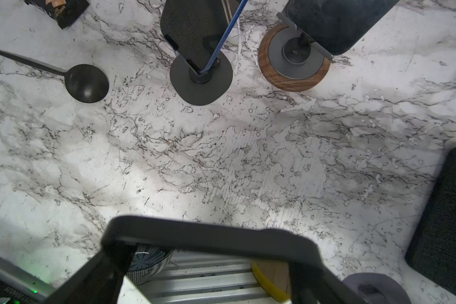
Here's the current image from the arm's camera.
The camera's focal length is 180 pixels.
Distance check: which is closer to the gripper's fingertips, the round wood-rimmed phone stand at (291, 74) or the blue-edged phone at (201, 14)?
blue-edged phone
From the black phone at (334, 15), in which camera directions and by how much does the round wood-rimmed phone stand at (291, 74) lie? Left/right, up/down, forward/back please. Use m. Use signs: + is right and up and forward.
[-0.004, -0.022, 0.073]
